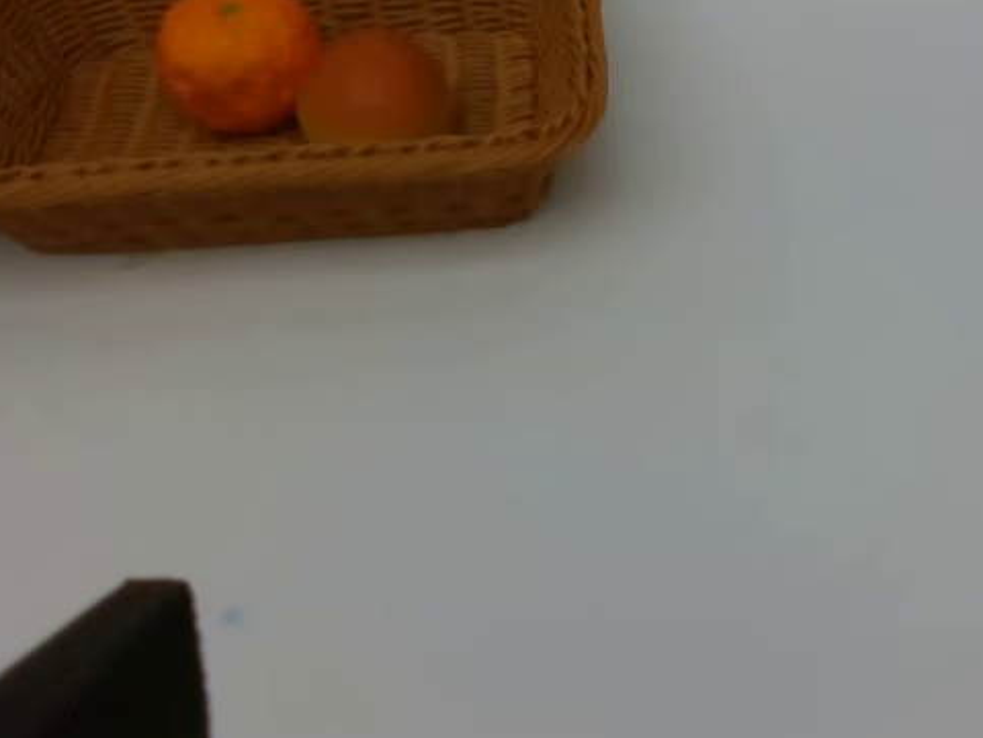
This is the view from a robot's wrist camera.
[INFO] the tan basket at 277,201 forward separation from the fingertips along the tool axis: 393 millimetres
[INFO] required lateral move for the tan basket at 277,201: Left
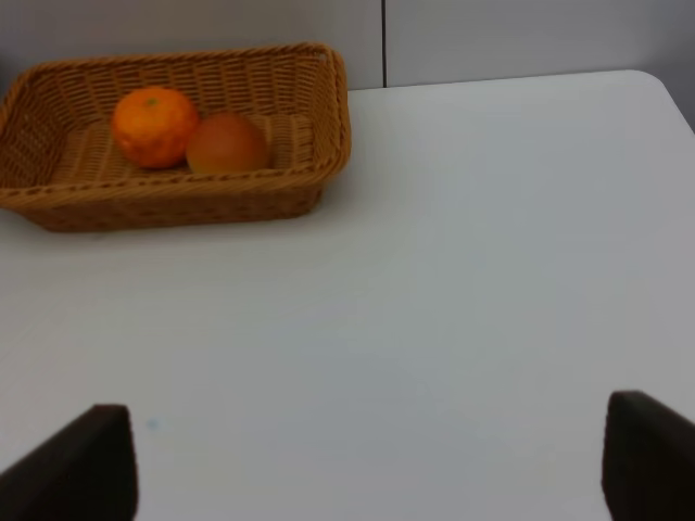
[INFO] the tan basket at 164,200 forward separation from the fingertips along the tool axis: 387 millimetres
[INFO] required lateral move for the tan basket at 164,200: Left
